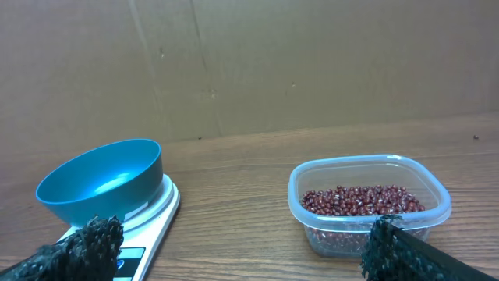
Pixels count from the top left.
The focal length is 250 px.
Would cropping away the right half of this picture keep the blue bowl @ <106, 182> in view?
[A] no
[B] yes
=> B
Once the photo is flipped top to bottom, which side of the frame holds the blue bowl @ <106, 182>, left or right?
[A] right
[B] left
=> B
